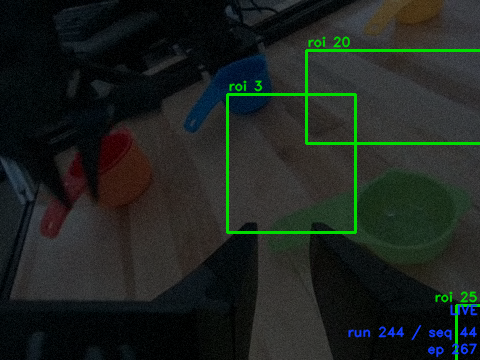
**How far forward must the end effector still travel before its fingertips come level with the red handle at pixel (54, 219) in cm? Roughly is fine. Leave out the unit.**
20

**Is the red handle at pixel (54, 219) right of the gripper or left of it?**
left

